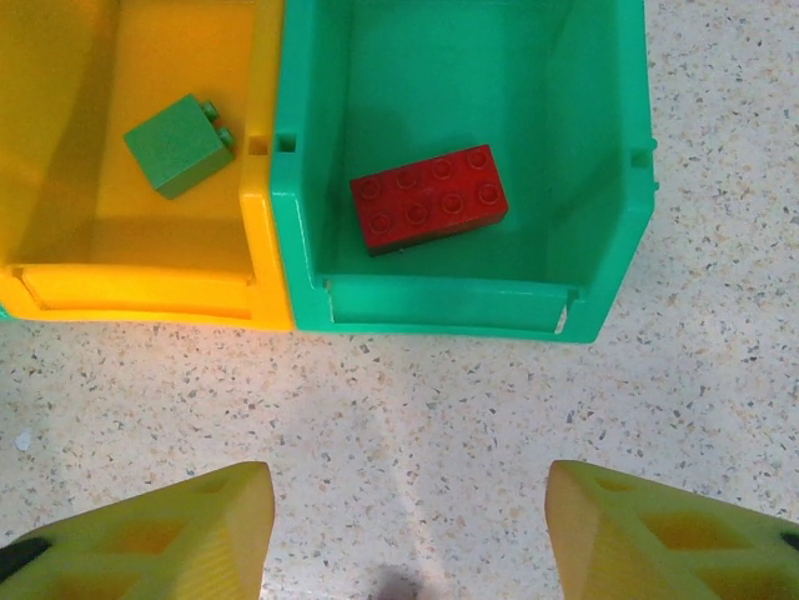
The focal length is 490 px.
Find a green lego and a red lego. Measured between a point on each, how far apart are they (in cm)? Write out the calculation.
Green lego: at (179, 146), depth ≈ 22.2 cm
Red lego: at (428, 200), depth ≈ 21.1 cm
Difference in the image plane ≈ 11.7 cm
Depth difference = 22.2 − 21.1 = 1.1 cm
Total distance = √(difference in the image plane² + depth difference²) = √(11.7² + 1.1²) = 11.8 cm
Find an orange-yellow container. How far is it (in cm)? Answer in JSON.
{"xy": [76, 150], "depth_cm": 22.3}
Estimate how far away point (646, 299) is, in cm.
22.5
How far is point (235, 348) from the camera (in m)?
0.230
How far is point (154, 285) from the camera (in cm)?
19.3
